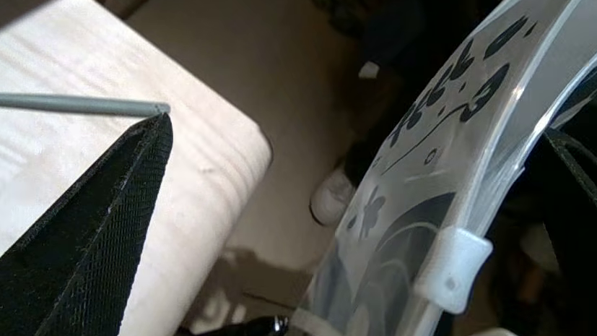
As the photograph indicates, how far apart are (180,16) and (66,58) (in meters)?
1.19

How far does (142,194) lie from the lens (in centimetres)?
10.3

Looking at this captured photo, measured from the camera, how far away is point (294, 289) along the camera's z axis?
1188 millimetres

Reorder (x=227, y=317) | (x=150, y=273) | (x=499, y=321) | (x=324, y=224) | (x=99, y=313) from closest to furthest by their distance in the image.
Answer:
(x=99, y=313) < (x=150, y=273) < (x=227, y=317) < (x=324, y=224) < (x=499, y=321)

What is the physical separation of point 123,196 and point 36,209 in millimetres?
213

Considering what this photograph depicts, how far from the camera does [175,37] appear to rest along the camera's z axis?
1.38m

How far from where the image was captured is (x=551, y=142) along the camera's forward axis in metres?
0.11

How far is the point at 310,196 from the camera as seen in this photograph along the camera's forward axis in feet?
4.45

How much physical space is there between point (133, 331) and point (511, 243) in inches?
60.73

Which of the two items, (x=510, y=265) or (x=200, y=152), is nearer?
(x=200, y=152)

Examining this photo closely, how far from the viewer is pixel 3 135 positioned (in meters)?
0.28

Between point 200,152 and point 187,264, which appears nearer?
point 187,264

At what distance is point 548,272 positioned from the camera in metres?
1.43

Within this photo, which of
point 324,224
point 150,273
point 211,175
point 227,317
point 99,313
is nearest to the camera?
point 99,313

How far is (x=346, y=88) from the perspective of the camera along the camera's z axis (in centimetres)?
170.4

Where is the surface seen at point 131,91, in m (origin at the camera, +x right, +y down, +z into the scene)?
(-0.120, -0.056, 0.343)

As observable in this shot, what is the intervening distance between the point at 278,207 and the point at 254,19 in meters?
0.71

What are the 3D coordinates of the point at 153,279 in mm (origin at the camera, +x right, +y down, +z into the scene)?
(-87, 67, 288)

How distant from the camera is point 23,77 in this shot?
11.99 inches

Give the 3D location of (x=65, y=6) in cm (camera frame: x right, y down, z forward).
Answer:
(-17.3, -12.0, 34.9)

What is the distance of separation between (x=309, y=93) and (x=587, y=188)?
1.51m

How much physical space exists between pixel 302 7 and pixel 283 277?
1.09 meters

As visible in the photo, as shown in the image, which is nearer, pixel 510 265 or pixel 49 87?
pixel 49 87
